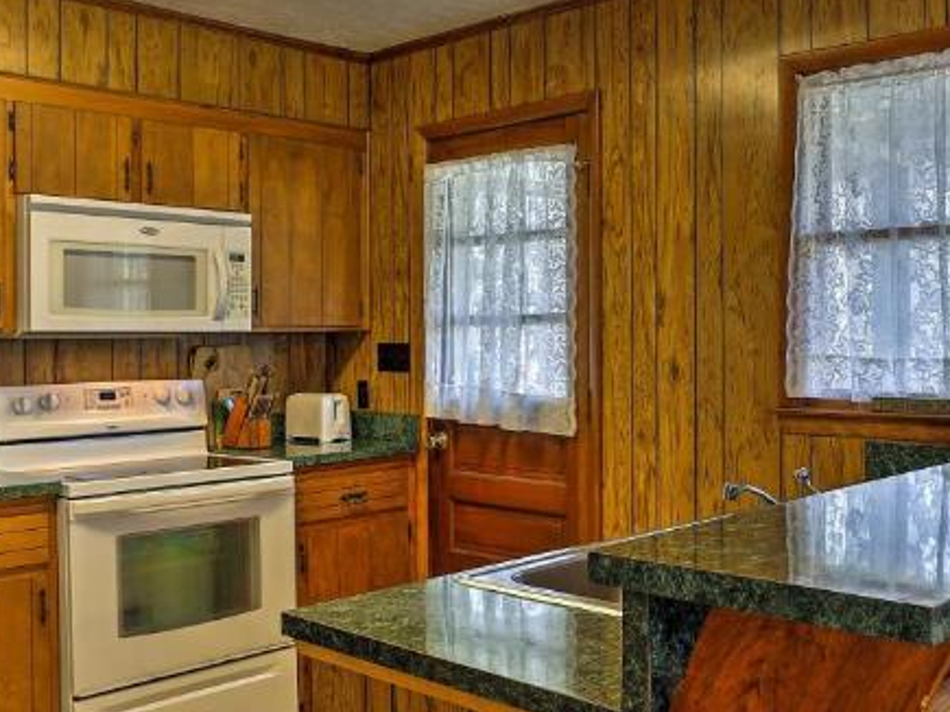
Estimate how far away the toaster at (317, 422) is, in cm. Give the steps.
Opposite edges: (284, 418), (351, 418)
Actual size ≈ 25.5 cm
Apparent size = 351 - 284 = 67 px
Focal length ≈ 1140 px
Distance from the camera = focal length × actual size / apparent size = 1140 × 25.5 / 67 = 433.9 cm
